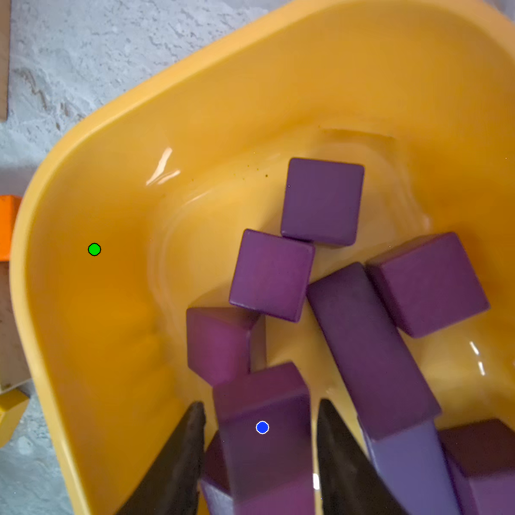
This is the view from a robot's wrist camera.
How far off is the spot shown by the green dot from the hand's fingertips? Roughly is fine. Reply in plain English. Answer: 9 centimetres.
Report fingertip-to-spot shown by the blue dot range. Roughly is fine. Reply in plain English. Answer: 1 centimetre in a straight line.
